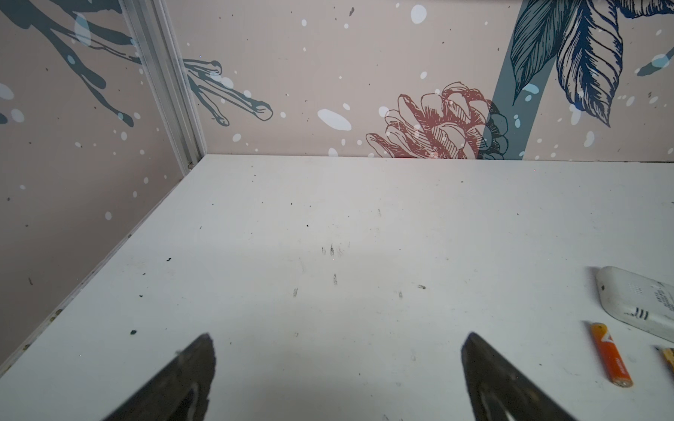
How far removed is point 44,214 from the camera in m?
0.26

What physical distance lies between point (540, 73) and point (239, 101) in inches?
20.44

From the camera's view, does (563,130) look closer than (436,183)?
No

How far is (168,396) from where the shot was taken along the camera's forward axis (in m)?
0.07

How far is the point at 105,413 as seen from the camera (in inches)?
6.71

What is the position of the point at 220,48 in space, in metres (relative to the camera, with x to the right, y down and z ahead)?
(-0.188, -0.246, 0.398)

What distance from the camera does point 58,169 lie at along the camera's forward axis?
0.891ft

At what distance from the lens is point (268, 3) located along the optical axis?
14.43 inches

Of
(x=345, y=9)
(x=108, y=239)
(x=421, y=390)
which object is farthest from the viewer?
(x=345, y=9)

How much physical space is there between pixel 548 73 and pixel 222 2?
0.53 m

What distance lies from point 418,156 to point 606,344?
14.07 inches

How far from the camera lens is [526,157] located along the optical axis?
0.49m

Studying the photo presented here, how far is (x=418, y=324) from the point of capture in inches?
8.62

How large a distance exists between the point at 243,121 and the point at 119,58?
0.18m

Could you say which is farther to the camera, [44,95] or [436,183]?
[436,183]

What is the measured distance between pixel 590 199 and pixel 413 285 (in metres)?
0.32

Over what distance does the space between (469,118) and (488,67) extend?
0.08 metres

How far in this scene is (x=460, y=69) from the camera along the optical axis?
41.5cm

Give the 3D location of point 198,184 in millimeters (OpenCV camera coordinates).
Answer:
(-208, -37, 378)

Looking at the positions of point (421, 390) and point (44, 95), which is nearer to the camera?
point (421, 390)

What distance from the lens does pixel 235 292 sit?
0.24 meters

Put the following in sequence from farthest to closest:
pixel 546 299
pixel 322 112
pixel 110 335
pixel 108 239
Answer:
pixel 322 112 → pixel 108 239 → pixel 546 299 → pixel 110 335

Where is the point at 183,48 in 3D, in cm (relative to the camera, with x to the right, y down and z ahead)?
(-25.0, -24.6, 39.8)
